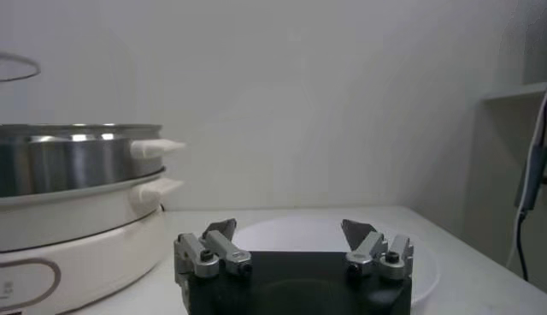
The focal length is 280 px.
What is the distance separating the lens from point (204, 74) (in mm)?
708

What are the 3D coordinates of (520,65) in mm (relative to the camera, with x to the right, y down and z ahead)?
(633, -242, 722)

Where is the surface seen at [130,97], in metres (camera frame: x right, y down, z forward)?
(-0.376, -0.158, 0.716)

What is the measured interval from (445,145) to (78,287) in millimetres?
822

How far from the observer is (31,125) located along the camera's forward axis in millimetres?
293

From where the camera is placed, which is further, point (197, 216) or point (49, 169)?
point (197, 216)

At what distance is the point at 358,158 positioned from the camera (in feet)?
2.427

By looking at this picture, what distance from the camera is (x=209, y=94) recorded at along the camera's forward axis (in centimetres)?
71.4

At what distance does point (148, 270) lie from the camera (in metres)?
0.407

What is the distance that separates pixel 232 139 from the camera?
72.8 centimetres

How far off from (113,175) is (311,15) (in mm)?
586

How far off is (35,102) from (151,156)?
23.57 inches

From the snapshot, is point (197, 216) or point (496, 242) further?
point (496, 242)

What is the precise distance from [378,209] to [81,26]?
88.1cm

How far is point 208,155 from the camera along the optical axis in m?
0.733

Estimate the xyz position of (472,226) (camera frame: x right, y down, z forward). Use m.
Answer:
(0.545, 0.188, 0.773)

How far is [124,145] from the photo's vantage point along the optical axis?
0.357 meters

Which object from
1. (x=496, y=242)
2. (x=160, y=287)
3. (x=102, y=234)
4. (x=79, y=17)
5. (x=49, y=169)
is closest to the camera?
(x=49, y=169)

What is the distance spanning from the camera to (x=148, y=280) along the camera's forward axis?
39.9 cm

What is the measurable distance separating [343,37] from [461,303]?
0.605 meters

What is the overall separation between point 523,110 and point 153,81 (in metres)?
0.971

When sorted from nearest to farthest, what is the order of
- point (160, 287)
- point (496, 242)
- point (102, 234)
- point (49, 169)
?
point (49, 169) < point (102, 234) < point (160, 287) < point (496, 242)

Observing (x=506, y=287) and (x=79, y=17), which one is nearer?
(x=506, y=287)
